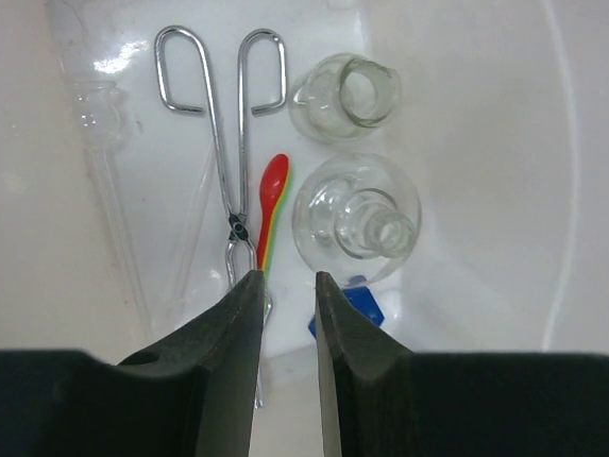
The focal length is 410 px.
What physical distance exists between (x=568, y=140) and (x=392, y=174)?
0.092 m

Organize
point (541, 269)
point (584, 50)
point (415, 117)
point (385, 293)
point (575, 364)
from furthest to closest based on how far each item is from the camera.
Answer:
point (385, 293)
point (415, 117)
point (541, 269)
point (584, 50)
point (575, 364)

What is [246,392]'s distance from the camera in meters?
0.109

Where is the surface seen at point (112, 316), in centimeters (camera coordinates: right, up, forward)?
(-12.2, -5.6, 26.2)

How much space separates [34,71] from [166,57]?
71 millimetres

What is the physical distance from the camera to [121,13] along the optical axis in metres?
0.232

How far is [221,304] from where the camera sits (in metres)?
0.108

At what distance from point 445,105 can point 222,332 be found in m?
0.178

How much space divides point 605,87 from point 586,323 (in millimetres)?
92

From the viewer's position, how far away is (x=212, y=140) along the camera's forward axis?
25.8cm

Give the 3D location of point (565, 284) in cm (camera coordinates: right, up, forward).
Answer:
(10.9, -2.3, 17.1)

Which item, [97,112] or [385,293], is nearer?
[97,112]

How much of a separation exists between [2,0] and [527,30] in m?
0.257

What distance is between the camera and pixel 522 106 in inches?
6.66

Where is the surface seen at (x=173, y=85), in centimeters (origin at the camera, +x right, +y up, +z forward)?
(-7.8, 8.6, 24.6)

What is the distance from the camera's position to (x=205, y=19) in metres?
0.244

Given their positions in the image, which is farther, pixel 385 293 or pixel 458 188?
pixel 385 293

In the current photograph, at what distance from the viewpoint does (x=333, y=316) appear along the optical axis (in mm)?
99

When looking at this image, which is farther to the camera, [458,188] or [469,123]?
[458,188]

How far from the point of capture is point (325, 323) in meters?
0.097

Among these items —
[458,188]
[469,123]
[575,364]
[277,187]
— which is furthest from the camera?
[277,187]

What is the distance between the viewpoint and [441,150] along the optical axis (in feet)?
0.750

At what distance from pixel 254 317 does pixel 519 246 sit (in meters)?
0.134
